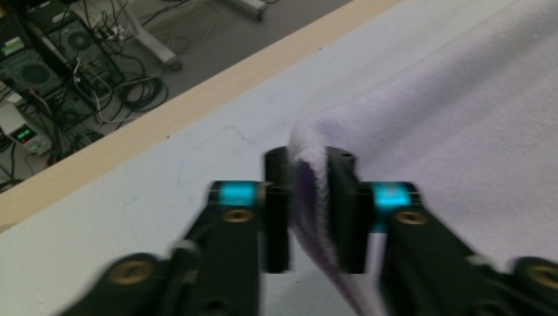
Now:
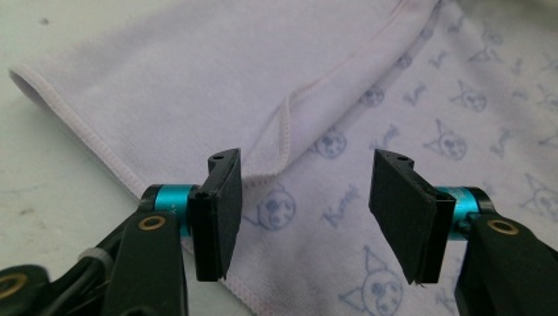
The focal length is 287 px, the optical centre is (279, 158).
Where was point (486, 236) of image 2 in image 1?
on the gripper
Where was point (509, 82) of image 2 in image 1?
out of view
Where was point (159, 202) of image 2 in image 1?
on the gripper
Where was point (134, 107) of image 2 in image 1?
hidden
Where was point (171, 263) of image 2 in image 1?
on the gripper
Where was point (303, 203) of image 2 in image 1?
out of view
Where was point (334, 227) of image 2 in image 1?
out of view
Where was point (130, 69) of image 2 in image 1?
hidden
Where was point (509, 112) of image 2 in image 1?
out of view
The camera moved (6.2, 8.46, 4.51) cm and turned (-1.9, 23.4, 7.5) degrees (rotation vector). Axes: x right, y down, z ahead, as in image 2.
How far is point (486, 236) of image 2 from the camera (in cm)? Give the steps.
Same point in image 1: it moves with the camera, so can't triangulate
Depth ≈ 6.3 cm
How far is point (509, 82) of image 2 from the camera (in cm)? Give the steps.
Same point in image 1: out of view, so can't triangulate
Depth ≈ 22.5 cm
